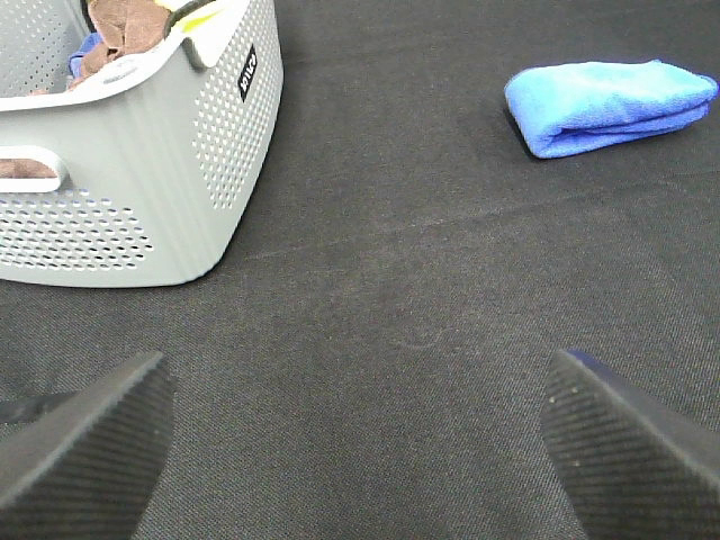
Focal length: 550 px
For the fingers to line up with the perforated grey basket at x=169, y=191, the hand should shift 11.5 cm left.
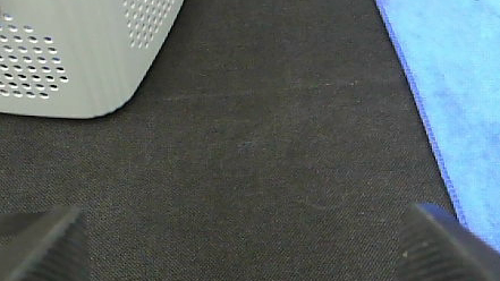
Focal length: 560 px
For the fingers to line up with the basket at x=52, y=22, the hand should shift 11.1 cm left.
